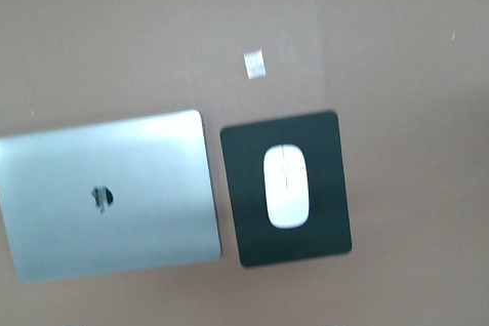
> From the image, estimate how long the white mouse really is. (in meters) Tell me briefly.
I'd guess 0.117 m.
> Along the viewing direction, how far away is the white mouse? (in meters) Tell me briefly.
Approximately 0.550 m.
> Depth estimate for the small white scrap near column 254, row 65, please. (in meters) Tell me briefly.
0.530 m.
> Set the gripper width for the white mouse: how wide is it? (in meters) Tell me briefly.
It measures about 0.060 m.
